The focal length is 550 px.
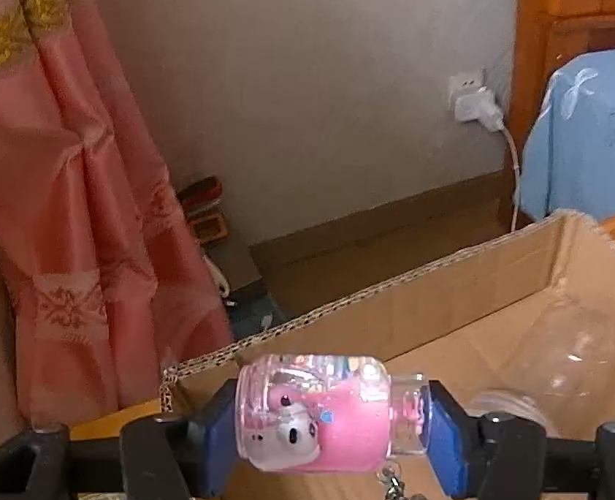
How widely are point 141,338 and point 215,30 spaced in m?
0.500

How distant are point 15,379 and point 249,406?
587 mm

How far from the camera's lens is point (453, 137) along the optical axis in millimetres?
1119

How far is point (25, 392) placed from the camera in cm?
56.9

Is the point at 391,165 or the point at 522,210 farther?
the point at 391,165

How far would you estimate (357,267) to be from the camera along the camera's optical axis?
1.125m

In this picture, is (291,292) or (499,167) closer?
(291,292)

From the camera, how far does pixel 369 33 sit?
0.911m

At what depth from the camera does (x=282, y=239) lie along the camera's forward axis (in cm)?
112.1

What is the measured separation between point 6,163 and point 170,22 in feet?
1.287

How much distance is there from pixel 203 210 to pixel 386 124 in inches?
15.50

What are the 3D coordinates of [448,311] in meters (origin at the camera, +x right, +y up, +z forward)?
(0.080, -0.035, 0.302)

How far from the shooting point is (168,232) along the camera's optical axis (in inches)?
29.33

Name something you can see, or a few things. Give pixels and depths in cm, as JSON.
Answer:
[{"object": "open cardboard box", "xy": [414, 283], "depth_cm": 27.7}, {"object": "pink toy keychain bottle", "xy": [319, 422], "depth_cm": 12.6}]

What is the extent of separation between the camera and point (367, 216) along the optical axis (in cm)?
116.0

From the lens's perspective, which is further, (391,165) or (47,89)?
(391,165)

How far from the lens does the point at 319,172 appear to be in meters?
1.064

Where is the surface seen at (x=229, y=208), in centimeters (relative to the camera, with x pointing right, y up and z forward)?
(-15.0, 8.0, 104.3)
